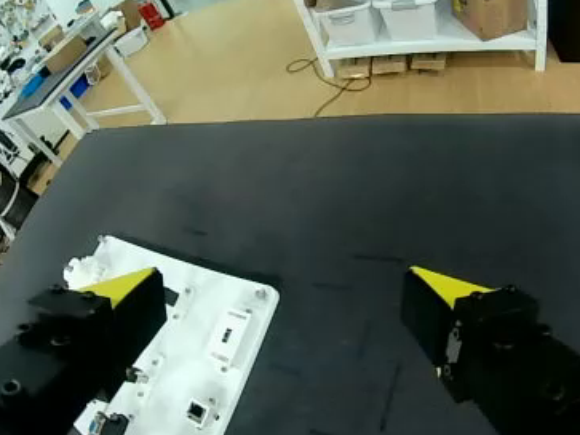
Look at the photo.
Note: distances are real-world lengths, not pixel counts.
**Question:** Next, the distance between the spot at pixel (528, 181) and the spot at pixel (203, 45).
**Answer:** 2.79 metres

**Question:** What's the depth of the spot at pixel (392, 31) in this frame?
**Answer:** 1.30 metres

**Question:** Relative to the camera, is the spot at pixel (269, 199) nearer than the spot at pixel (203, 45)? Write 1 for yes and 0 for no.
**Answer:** 1

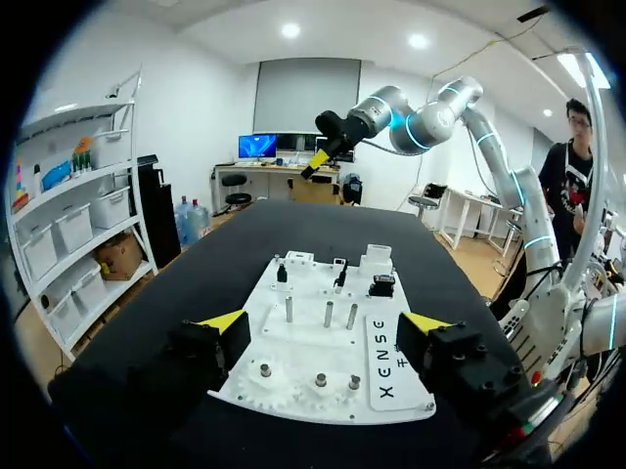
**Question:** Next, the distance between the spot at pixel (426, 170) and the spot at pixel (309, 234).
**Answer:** 2.78 metres

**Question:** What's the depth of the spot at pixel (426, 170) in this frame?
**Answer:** 2.63 metres

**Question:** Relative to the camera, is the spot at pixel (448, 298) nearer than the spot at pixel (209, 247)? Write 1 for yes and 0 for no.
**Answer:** 1

